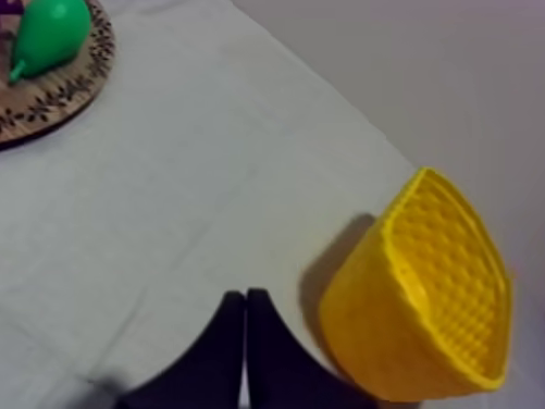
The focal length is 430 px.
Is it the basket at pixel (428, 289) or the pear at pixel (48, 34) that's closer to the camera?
the pear
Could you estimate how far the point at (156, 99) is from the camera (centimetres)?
37.6cm
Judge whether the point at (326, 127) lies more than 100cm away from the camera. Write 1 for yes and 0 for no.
0
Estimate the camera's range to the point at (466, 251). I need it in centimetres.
43.7cm
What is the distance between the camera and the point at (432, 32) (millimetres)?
534mm
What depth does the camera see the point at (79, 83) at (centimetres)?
31.7cm
